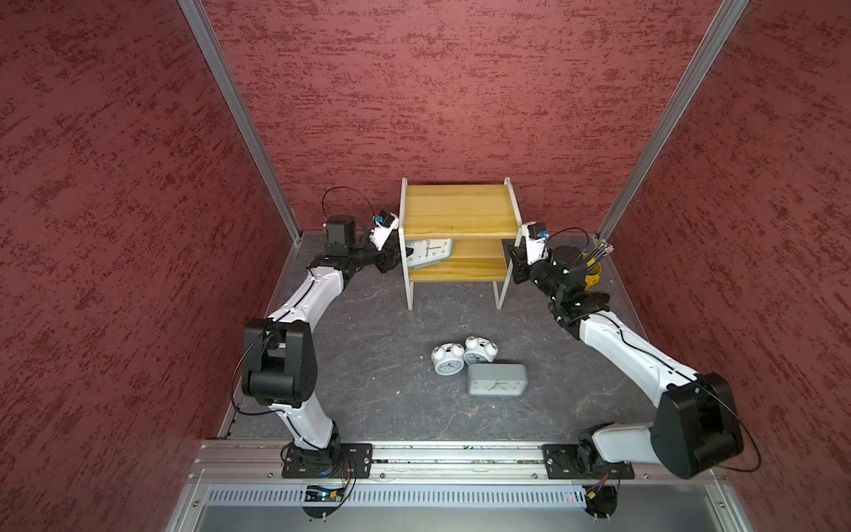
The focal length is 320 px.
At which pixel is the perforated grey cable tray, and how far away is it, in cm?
(569, 494), 72.0 cm
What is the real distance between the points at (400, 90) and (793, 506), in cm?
122.2
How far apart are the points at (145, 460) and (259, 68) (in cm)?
91.3
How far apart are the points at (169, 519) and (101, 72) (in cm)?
88.4
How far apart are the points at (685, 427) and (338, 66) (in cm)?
99.4
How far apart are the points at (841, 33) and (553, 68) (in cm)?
48.4
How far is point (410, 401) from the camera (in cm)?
84.3
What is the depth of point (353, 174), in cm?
106.3
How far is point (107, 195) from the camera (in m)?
0.548
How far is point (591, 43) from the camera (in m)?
0.775
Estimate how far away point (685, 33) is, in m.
0.766
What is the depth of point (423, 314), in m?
1.016
